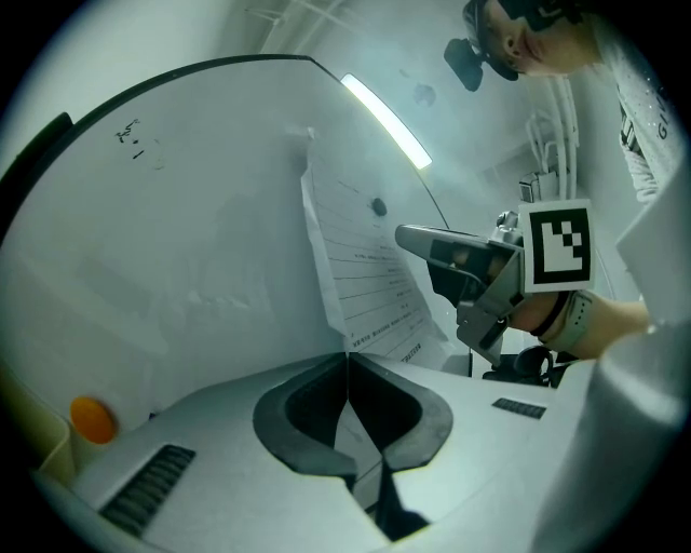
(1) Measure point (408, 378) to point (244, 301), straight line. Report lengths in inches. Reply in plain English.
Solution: The segment joining point (408, 378) and point (244, 301) has a length of 4.3 inches.
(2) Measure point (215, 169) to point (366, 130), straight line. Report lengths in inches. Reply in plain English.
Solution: The segment joining point (215, 169) and point (366, 130) has a length of 16.6 inches.
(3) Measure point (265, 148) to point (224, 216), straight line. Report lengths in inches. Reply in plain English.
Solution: The segment joining point (265, 148) and point (224, 216) has a length of 3.7 inches.
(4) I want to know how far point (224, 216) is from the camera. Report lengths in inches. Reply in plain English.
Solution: The z-distance from the camera to point (224, 216) is 4.0 inches.
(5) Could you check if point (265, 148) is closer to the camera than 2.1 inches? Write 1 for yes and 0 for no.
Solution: 0
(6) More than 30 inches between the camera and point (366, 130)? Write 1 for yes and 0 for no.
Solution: 0
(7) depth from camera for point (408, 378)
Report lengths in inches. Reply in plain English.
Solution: The camera sees point (408, 378) at a depth of 2.7 inches.
